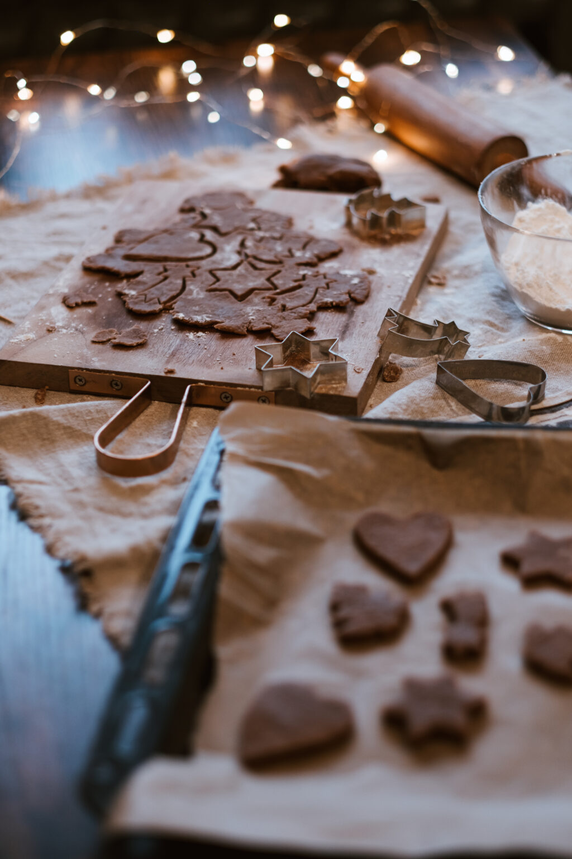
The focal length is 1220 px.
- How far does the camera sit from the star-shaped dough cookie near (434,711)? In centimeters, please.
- 70.6cm.
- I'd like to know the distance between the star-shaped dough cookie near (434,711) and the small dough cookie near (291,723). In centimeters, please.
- 8.3cm.
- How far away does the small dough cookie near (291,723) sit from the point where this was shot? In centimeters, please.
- 70.4cm.
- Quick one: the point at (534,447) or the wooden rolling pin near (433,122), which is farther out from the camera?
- The wooden rolling pin near (433,122).
